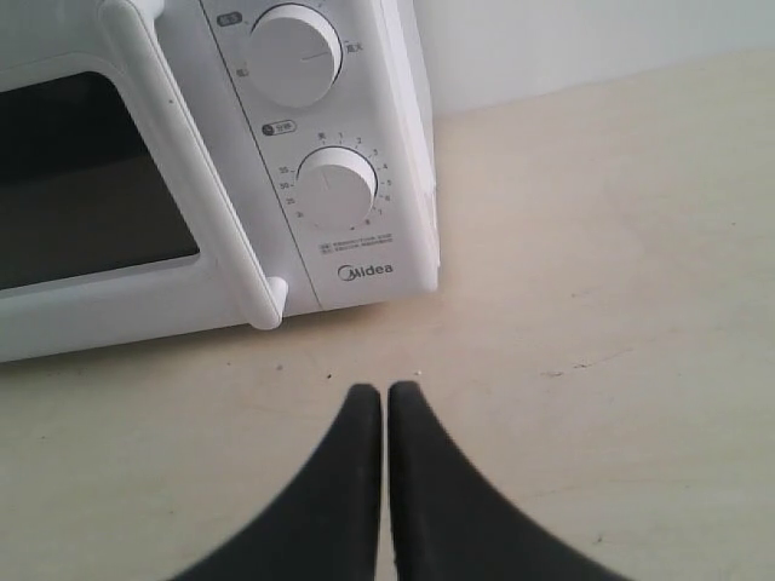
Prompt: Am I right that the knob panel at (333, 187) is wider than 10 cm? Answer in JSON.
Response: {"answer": false}

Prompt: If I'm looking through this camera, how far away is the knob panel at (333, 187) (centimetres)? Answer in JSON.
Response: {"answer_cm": 32.9}

